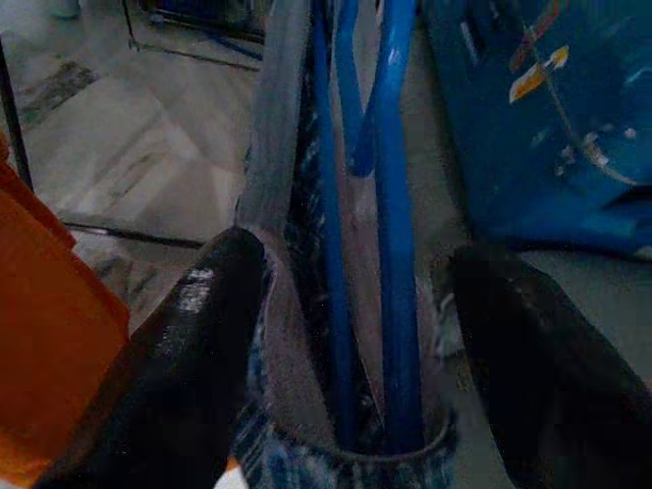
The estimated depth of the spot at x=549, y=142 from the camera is 35 cm.
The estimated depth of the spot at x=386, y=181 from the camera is 9 cm.
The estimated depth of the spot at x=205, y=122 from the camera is 105 cm.
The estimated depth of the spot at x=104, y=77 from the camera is 105 cm.
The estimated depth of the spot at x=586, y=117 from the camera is 32 cm.
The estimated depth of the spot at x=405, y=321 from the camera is 9 cm.
